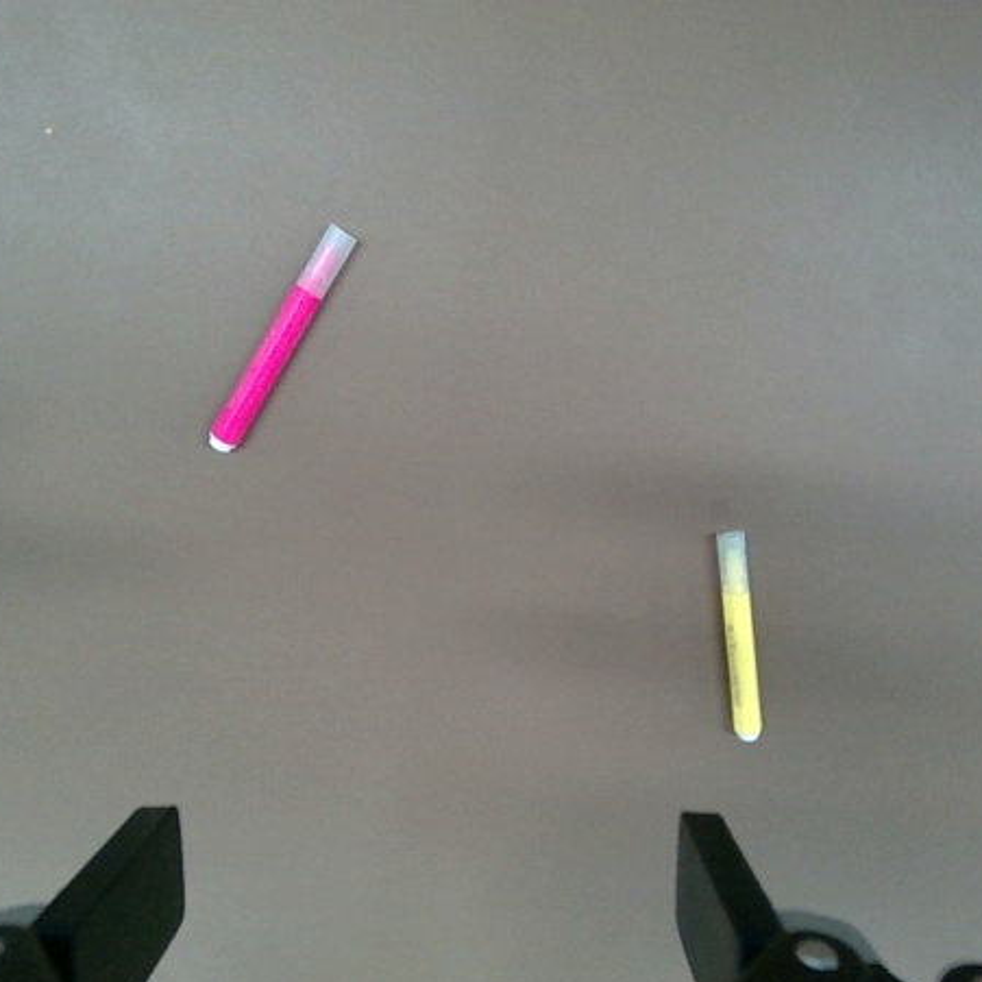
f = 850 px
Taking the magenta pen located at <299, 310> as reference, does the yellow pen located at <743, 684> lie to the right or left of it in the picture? right
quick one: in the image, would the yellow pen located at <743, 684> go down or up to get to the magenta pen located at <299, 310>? up
